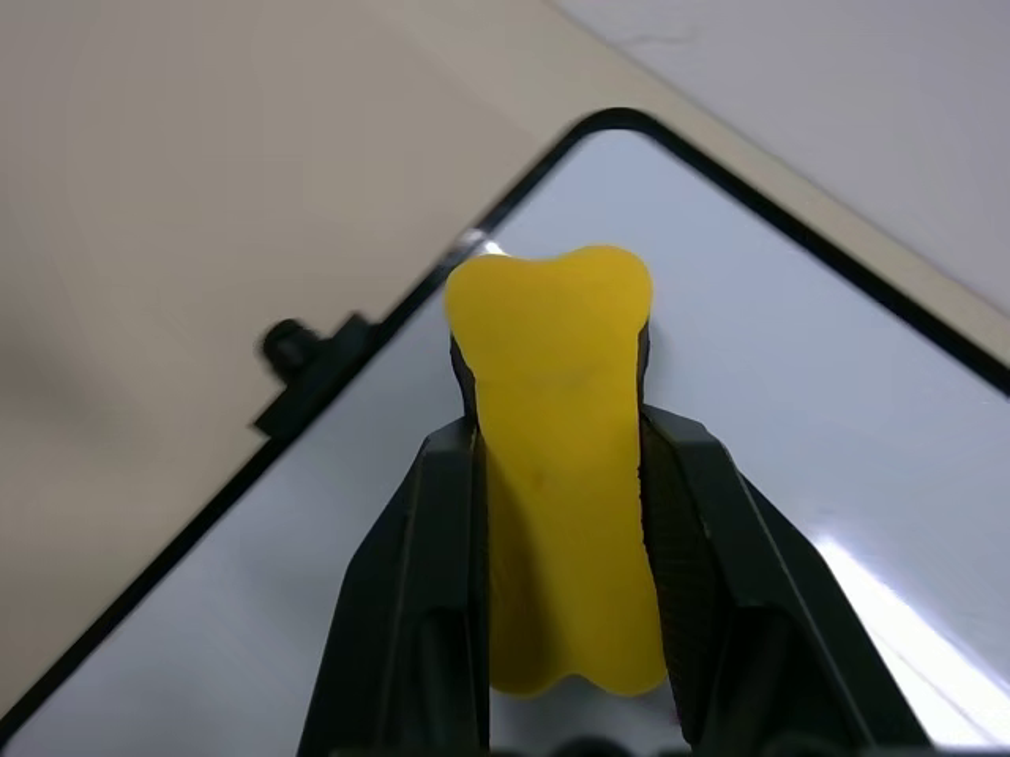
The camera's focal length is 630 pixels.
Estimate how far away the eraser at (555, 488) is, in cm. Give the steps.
Physical size ≈ 6.5 cm
Opposite edges: (547, 259), (563, 677)
Size in the image = √((563 − 547)² + (677 − 259)²) = 418 px
Distance from the camera = focal length × physical size / size in the image = 630 × 6.5 / 418 = 9.8 cm
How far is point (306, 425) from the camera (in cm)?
12.0
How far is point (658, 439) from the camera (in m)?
0.087
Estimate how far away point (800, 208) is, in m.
0.121
